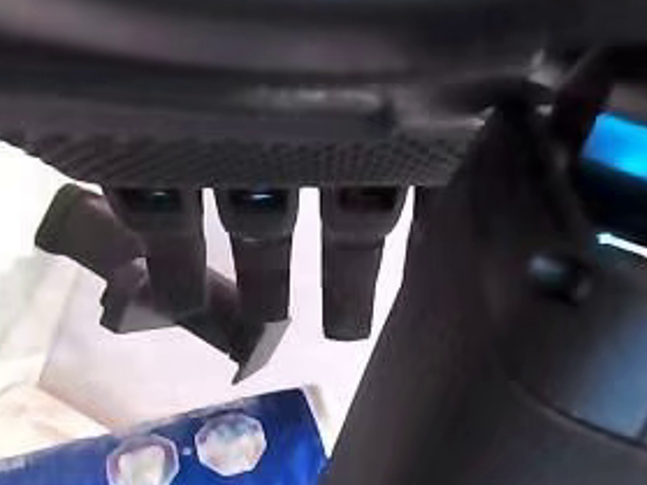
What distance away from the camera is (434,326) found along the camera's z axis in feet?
0.179

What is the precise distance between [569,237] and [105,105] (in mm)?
37

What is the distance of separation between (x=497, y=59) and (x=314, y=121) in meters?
0.016

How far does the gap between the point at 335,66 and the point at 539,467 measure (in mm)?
32

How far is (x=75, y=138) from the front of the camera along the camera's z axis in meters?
0.072

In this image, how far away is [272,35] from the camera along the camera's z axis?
5.1cm

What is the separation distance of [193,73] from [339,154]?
0.96 inches

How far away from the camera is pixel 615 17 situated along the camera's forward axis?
0.049 m

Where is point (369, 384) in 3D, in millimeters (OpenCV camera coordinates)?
(4, 13, 63)

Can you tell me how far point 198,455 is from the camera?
0.130 metres

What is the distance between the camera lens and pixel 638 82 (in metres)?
0.049

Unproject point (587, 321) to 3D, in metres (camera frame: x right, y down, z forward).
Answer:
(0.017, 0.005, 0.045)

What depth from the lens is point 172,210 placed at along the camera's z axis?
12.6 cm

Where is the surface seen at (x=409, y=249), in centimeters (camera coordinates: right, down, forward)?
(0.8, 0.1, 6.7)

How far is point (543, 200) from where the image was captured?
0.163 feet

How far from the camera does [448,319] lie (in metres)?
0.053

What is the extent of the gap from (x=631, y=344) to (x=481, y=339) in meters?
0.010
